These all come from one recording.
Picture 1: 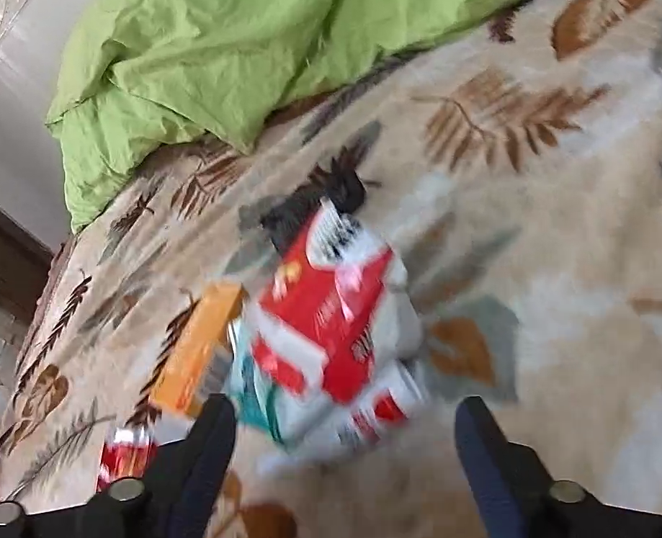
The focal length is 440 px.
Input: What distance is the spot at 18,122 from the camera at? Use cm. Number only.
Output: 86.9
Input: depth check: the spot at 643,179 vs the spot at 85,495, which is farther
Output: spot at 85,495
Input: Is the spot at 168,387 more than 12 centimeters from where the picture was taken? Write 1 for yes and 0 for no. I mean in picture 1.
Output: 1
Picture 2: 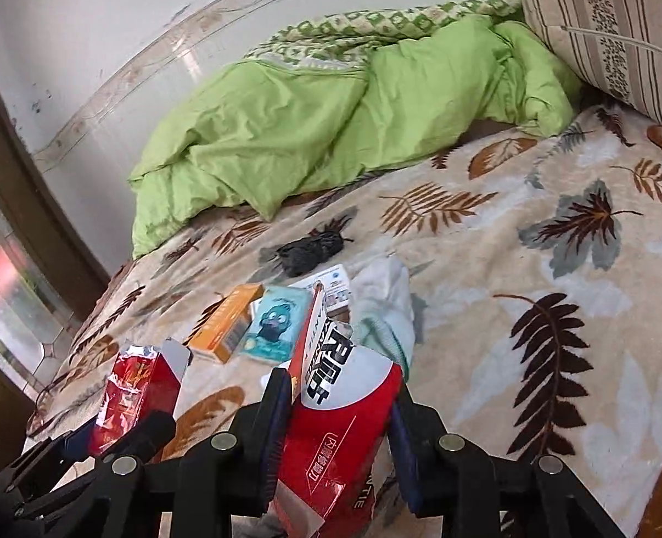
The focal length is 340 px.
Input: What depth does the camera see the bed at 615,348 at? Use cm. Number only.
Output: 16.4
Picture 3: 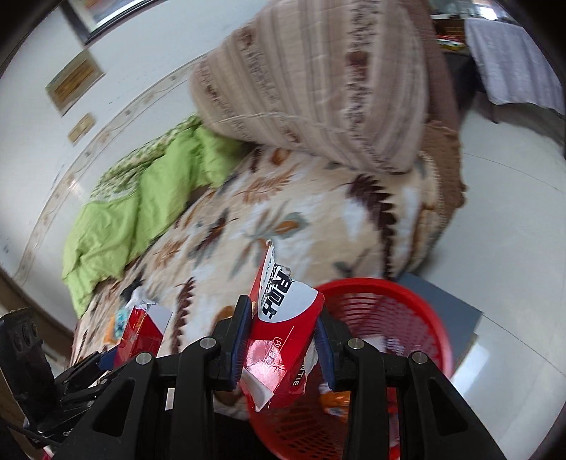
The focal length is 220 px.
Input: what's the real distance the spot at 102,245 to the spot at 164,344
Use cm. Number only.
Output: 59.8
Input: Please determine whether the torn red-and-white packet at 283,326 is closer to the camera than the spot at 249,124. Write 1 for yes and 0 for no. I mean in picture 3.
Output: 1
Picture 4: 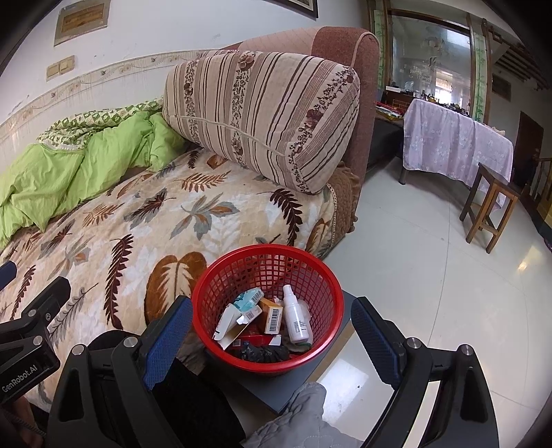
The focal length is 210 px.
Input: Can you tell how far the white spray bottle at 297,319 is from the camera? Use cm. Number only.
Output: 31.1
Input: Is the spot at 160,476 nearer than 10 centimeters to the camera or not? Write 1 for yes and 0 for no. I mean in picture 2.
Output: 1
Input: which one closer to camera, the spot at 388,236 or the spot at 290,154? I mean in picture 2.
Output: spot at 388,236
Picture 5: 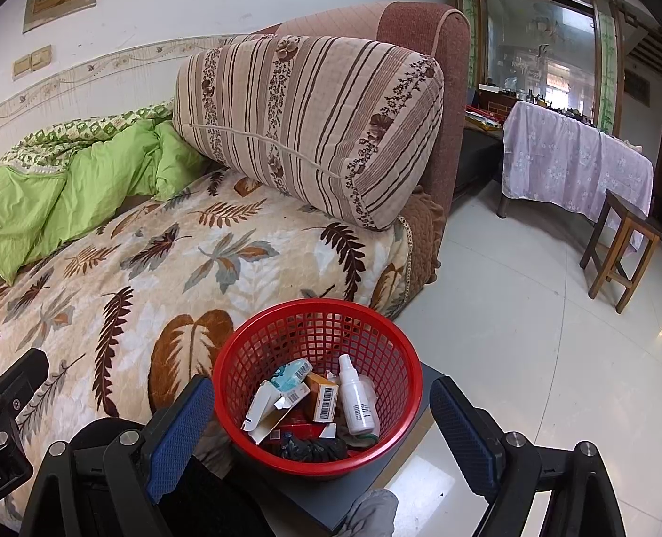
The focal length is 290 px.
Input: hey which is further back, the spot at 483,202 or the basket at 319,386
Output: spot at 483,202
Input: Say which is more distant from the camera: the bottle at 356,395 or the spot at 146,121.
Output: spot at 146,121
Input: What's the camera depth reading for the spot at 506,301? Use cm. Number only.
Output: 97.1
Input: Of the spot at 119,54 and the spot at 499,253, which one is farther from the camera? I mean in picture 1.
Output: spot at 119,54
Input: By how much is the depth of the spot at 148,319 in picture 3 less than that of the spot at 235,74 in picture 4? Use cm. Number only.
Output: 29.6
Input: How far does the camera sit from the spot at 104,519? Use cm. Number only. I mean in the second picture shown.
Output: 4.7
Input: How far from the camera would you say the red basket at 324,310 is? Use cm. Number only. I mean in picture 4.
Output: 30.7
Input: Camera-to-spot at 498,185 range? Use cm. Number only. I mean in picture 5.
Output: 207.3
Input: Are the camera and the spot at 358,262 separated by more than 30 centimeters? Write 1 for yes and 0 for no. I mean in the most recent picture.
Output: 1
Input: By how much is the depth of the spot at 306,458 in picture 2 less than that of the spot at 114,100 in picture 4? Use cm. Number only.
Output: 59.0
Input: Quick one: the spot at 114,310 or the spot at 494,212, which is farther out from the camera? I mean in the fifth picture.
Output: spot at 494,212
